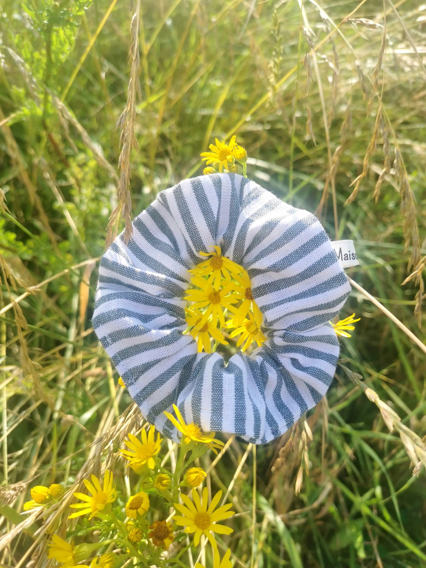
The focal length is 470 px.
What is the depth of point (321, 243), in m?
0.184
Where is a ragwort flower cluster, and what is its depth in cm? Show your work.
Location: (221, 304)
Edges: (209, 253), (242, 350)
Size in pixels = sqrt((242 - 209)**2 + (350 - 253)**2) = 102 px
Actual size ~ 4.2 cm
Distance = focal length * actual size / size in pixels = 470 * 4.2 / 102 = 19.4 cm
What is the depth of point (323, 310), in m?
0.185
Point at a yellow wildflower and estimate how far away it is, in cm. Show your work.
Location: (202, 515)
Edges: (174, 506), (232, 529)
Size in pixels = sqrt((232 - 174)**2 + (529 - 506)**2) = 62 px
Actual size ~ 2.3 cm
Distance = focal length * actual size / size in pixels = 470 * 2.3 / 62 = 17.4 cm
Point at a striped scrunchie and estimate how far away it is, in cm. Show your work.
Location: (276, 291)
Edges: (188, 180), (256, 441)
Size in pixels = sqrt((256 - 188)**2 + (441 - 180)**2) = 270 px
Actual size ~ 10.7 cm
Distance = focal length * actual size / size in pixels = 470 * 10.7 / 270 = 18.6 cm
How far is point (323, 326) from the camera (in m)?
0.189
